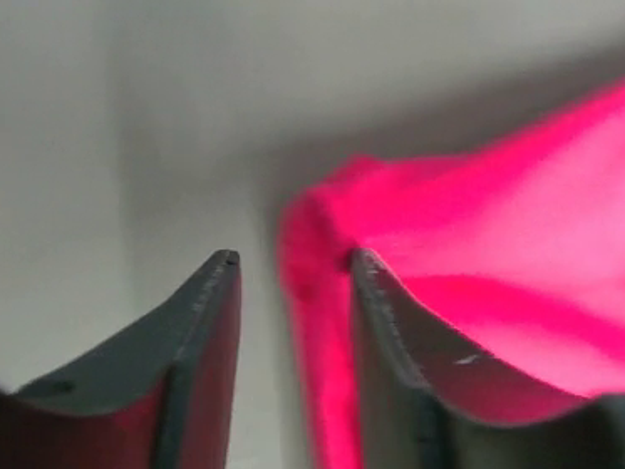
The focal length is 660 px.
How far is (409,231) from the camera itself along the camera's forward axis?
0.179 m

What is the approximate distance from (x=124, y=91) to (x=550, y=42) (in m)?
0.133

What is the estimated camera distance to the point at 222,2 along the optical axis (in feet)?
0.503

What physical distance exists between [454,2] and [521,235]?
0.232 ft

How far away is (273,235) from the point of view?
0.583ft

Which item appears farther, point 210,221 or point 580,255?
point 580,255

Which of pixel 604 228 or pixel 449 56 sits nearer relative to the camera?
pixel 449 56

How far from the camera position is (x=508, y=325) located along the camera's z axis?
0.204 m

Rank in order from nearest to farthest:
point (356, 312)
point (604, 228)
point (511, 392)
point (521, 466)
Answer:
point (521, 466) → point (511, 392) → point (356, 312) → point (604, 228)

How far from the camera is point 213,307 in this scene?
10.8cm

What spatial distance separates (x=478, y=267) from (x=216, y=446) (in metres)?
0.111

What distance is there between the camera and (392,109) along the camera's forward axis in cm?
18.4

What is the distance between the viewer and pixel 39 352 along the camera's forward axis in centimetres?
15.8

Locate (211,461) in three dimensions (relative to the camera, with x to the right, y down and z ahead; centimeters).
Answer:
(-1.5, 3.4, 10.1)

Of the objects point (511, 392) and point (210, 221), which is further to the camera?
point (210, 221)

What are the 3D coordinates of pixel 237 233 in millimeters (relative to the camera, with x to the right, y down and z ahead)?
(-20, 0, 173)

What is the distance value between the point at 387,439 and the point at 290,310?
0.104 meters

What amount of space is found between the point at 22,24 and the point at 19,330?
7.1cm

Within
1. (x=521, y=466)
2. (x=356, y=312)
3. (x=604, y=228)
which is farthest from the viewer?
(x=604, y=228)

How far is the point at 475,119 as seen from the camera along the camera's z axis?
0.198m

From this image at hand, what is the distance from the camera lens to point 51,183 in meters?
0.148

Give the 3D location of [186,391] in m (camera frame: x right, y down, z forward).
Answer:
(-0.015, 0.018, 0.078)
